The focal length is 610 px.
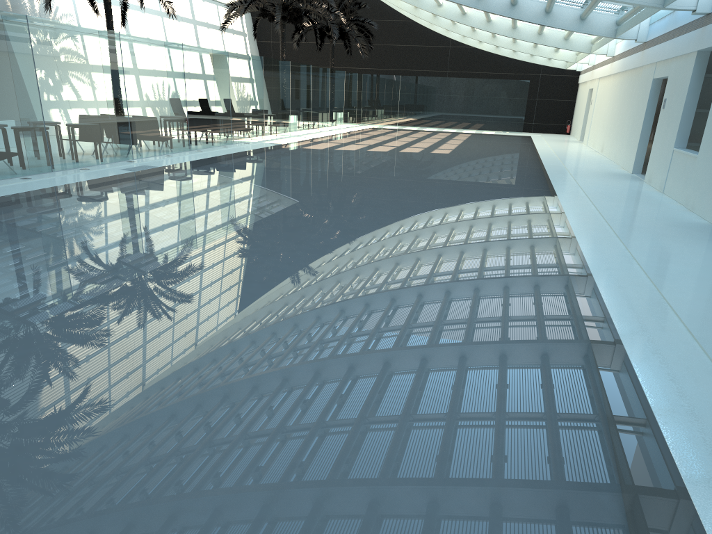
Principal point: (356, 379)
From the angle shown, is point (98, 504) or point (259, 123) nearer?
point (98, 504)

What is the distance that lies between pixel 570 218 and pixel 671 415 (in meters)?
6.83

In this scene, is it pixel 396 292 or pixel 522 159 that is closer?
pixel 396 292

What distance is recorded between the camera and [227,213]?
8.90 m

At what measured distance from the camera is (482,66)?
34.0 m

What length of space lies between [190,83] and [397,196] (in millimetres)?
8802

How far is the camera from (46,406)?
11.2 feet

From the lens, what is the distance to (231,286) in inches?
223

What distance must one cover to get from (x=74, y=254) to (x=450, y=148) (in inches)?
726

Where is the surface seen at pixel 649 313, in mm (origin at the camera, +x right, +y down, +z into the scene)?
(2581, -580, 5338)

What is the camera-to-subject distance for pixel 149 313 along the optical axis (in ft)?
16.0

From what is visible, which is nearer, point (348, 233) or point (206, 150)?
point (348, 233)

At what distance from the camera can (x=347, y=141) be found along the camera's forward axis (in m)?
23.3

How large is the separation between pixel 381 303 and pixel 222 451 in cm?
267

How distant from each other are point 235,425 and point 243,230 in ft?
16.8

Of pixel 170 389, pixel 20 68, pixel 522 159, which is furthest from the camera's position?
pixel 522 159

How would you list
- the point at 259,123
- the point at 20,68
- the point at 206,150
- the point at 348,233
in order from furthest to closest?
the point at 259,123 > the point at 206,150 > the point at 20,68 > the point at 348,233

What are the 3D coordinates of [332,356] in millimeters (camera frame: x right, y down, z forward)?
(-168, -164, 4244)

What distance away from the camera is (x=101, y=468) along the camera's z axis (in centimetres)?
289

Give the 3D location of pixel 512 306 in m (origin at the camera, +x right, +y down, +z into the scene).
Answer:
(1.40, -0.65, 5.42)

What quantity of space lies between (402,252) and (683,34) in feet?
33.6

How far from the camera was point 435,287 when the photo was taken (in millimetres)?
5878

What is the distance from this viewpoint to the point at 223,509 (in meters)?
2.65
